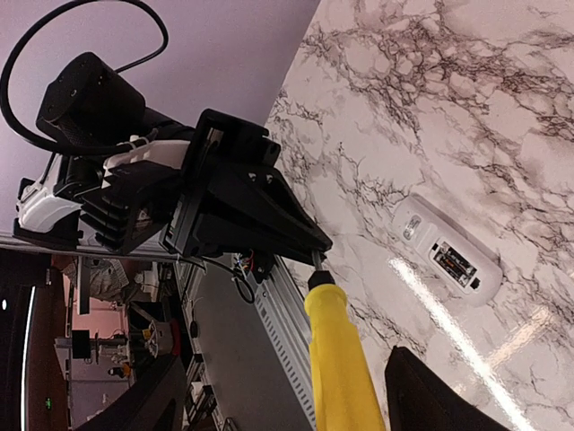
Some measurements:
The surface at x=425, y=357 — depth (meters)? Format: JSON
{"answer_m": 0.283}

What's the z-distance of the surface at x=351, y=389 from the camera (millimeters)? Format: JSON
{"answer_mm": 73}

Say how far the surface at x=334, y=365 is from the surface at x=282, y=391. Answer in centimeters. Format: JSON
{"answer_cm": 48.9}

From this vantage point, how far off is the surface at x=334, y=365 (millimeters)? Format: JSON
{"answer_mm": 83}

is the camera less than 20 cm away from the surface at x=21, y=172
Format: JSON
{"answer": false}

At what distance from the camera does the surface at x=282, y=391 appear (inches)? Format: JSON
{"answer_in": 19.2}

